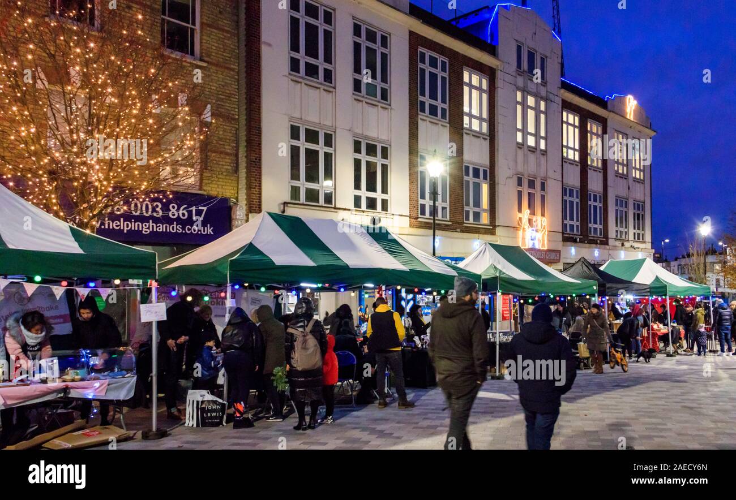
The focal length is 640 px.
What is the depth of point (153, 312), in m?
8.42
